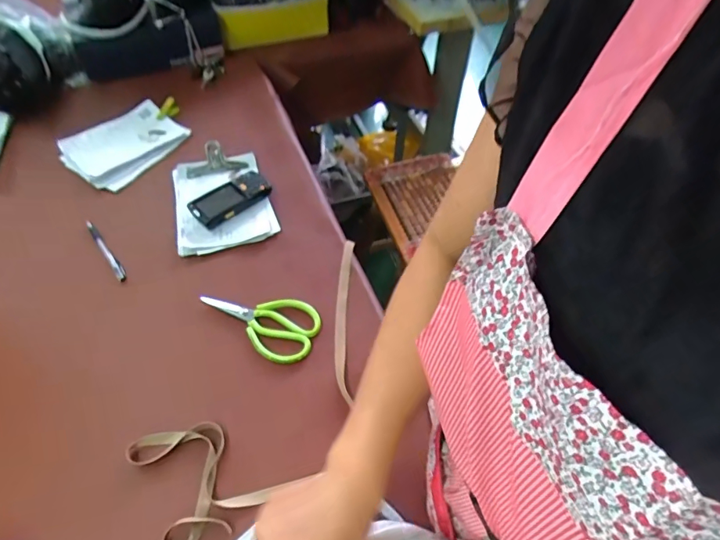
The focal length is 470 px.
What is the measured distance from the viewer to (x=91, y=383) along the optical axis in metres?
0.79

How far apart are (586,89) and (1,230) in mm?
1021

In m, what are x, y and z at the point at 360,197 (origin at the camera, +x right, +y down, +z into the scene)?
(0.001, -0.273, 1.761)

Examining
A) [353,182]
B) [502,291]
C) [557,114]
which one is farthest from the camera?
[353,182]

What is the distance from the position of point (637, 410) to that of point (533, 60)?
0.16 m

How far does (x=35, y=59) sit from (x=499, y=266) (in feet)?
3.99

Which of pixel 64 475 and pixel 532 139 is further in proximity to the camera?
pixel 64 475

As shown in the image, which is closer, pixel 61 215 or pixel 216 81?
pixel 61 215

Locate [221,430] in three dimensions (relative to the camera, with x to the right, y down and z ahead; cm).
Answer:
(-18.5, 21.4, 62.3)

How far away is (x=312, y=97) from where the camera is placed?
4.213 ft

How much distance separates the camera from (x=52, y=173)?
944 millimetres

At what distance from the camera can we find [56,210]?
89.9cm

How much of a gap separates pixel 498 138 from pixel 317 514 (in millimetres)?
299

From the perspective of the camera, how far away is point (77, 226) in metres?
0.86

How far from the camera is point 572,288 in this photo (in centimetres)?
20.5

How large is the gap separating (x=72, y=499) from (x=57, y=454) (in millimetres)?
77

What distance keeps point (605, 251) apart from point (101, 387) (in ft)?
2.71

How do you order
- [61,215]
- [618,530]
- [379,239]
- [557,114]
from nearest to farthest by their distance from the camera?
[618,530] < [557,114] < [61,215] < [379,239]

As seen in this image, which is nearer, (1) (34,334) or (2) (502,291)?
(2) (502,291)

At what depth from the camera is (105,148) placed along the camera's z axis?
1001 mm

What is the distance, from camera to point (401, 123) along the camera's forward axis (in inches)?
63.96

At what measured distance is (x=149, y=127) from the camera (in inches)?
39.85

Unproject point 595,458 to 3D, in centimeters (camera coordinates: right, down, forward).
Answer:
(9.0, 7.2, 17.9)
